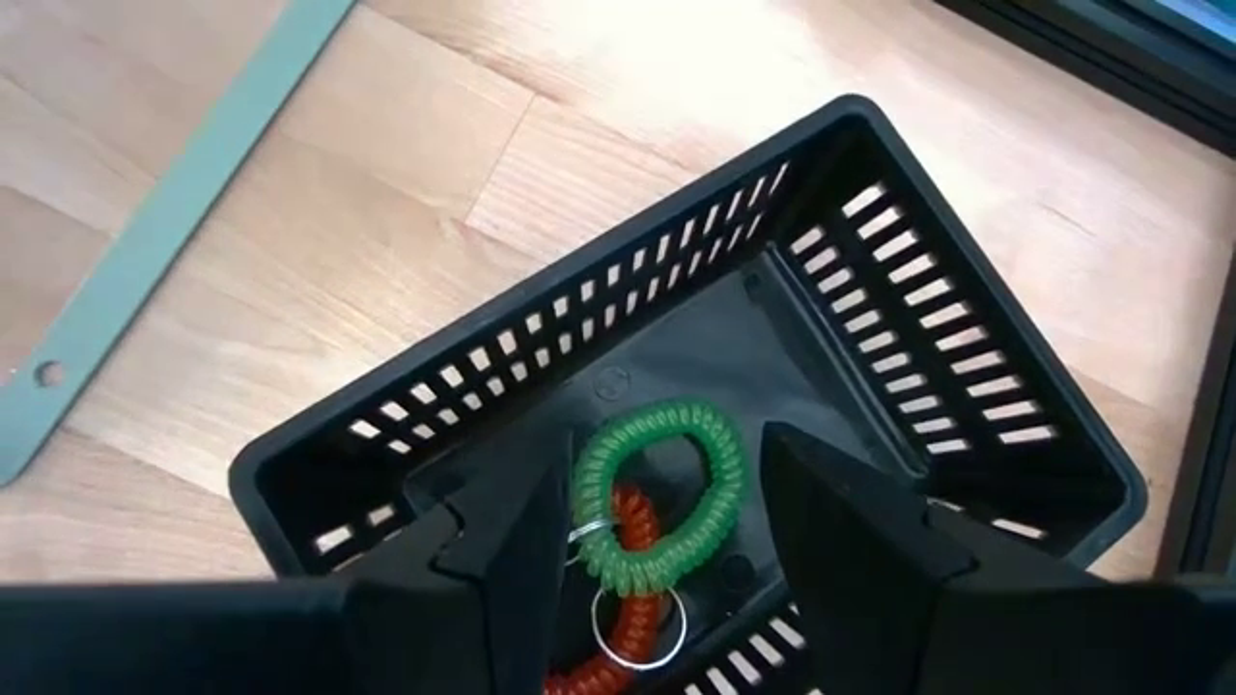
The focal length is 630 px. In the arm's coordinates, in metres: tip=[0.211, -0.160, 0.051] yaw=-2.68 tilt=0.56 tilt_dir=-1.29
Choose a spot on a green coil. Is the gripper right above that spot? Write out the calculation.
Green coil: at (657, 491)
Going straight down, the gripper lands at: (632, 456)
Gap right in the image ≈ 0.008 m
Gap up in the image ≈ -0.008 m
Image right, in the arm's axes = (cos(yaw), sin(yaw)) = (cos(-2.68), sin(-2.68)) = (-0.895, -0.445)
Image up, in the arm's axes = (-sin(yaw), cos(yaw)) = (0.445, -0.895)
Move = gap right * image right + gap up * image up = 0.008 * (-0.895, -0.445) + (-0.008) * (0.445, -0.895) = (-0.011, 0.004) m
Target = tip + move = (0.211, -0.160) + (-0.011, 0.004) = (0.200, -0.156) m
Length of the move = sqrt((-0.011)^2 + 0.004^2) = 0.012 m
Lined up (within 0.02 m)? 0.012 < 0.02, so yes
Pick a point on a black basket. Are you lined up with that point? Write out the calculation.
Black basket: at (908, 307)
Going straight down, the gripper lands at: (632, 456)
Gap right in the image ≈ 0.068 m
Gap up in the image ≈ 0.038 m
Image right, in the arm's axes = (cos(yaw), sin(yaw)) = (cos(-2.68), sin(-2.68)) = (-0.895, -0.445)
Image up, in the arm's axes = (-sin(yaw), cos(yaw)) = (0.445, -0.895)
Move = gap right * image right + gap up * image up = 0.068 * (-0.895, -0.445) + 0.038 * (0.445, -0.895) = (-0.044, -0.064) m
Target = tip + move = (0.211, -0.160) + (-0.044, -0.064) = (0.167, -0.224) m
Length of the move = sqrt((-0.044)^2 + (-0.064)^2) = 0.078 m
Lined up (within 0.02 m)? 0.078 >= 0.02, so no
